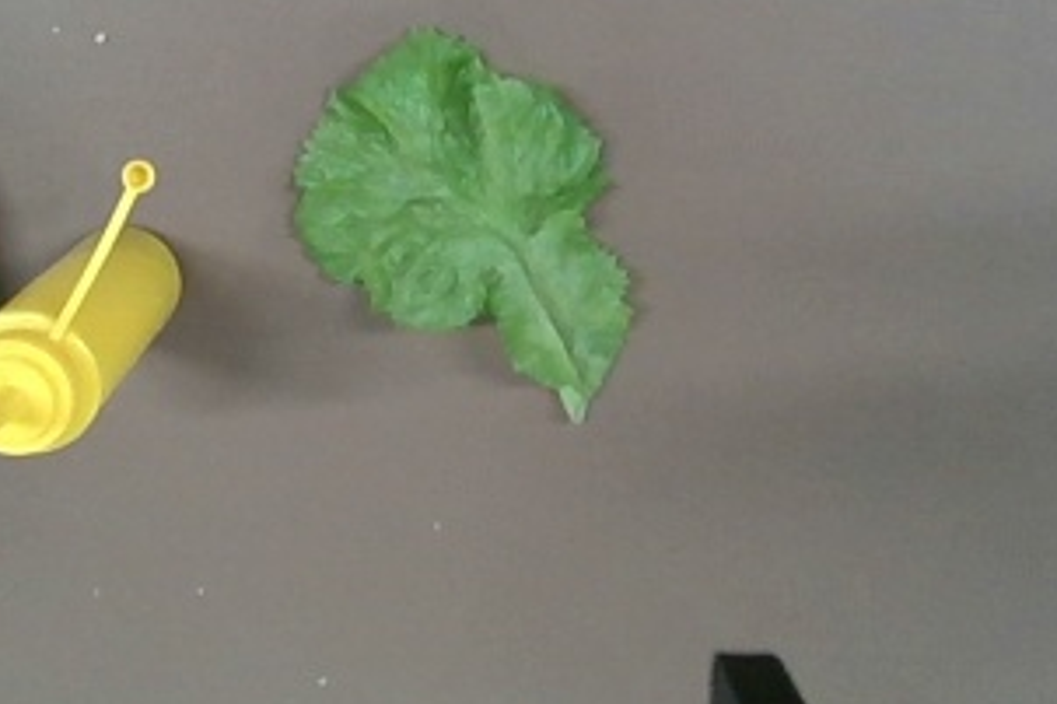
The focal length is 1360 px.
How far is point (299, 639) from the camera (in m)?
0.59
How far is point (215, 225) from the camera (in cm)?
56.0
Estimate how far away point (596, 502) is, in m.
0.58
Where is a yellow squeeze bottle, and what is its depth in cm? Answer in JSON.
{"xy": [61, 344], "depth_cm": 41.7}
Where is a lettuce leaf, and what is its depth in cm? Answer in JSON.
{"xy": [449, 176], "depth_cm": 54.3}
